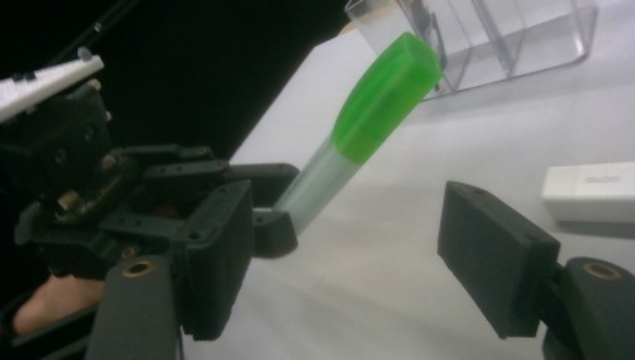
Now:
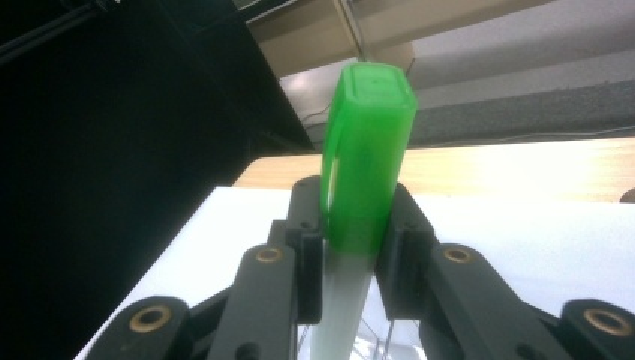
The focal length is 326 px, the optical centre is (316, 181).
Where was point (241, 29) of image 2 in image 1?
out of view
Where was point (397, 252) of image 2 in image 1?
on the gripper
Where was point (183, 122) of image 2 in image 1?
[276, 43]
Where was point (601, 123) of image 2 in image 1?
out of view
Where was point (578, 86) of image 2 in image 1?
out of view
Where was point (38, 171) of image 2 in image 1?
[171, 92]
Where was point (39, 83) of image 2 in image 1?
[162, 17]
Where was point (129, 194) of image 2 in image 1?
[239, 111]
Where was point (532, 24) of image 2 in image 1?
out of view
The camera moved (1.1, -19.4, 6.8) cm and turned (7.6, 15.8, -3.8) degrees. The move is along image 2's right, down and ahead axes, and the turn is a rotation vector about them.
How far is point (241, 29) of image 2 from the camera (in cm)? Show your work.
Match in image 1: out of view, so can't triangulate
Depth by eye ≈ 135.4 cm
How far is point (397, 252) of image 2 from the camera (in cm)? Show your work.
Match in image 1: it moves with the camera, so can't triangulate
Depth by eye ≈ 7.7 cm
